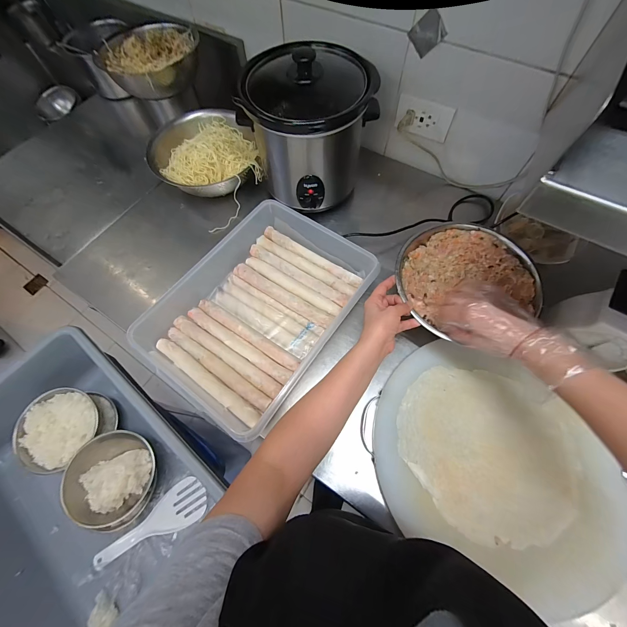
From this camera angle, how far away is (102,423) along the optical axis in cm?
65.2

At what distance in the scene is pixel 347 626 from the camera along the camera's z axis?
0.167 metres

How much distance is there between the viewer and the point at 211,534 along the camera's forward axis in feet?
0.735

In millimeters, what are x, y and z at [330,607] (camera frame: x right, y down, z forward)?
(11, 189, 176)

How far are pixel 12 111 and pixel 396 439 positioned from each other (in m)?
1.714

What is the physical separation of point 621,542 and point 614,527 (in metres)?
0.018

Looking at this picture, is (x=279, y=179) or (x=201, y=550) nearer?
(x=201, y=550)

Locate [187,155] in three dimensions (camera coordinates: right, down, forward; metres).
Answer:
(-0.275, -0.346, 0.601)

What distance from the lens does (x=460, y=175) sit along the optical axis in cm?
61.6

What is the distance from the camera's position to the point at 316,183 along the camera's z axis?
1.768ft

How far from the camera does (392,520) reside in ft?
1.305

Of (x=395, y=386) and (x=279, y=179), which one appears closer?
(x=395, y=386)

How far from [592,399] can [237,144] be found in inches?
30.49

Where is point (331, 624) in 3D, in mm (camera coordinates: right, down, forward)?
(11, 190, 168)

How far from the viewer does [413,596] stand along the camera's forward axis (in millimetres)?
179

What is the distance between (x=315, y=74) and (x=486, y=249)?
417 mm

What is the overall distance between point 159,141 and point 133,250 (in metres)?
0.256

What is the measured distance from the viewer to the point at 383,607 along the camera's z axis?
0.574ft

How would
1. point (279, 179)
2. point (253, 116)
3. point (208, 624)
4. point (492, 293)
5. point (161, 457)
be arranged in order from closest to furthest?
point (208, 624) < point (492, 293) < point (253, 116) < point (279, 179) < point (161, 457)

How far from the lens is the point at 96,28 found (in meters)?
0.788

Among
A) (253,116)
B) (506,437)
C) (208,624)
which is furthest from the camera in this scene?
(253,116)

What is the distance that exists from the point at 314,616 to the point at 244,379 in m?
0.312

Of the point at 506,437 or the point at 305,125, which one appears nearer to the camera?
the point at 506,437
